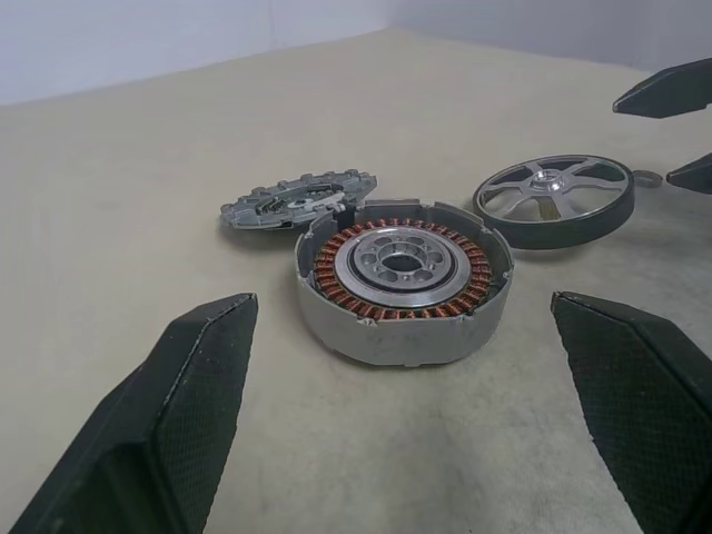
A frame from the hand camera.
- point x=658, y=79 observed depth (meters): 0.241
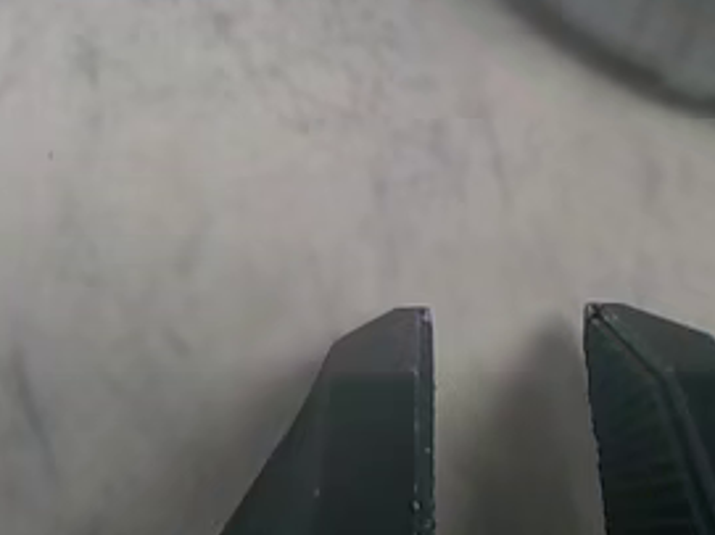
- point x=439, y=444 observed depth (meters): 0.092
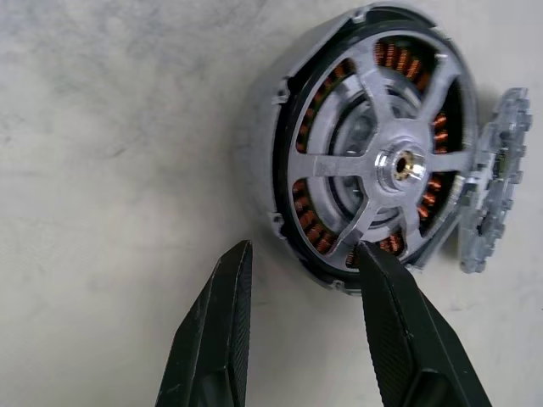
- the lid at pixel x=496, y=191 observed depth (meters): 0.158
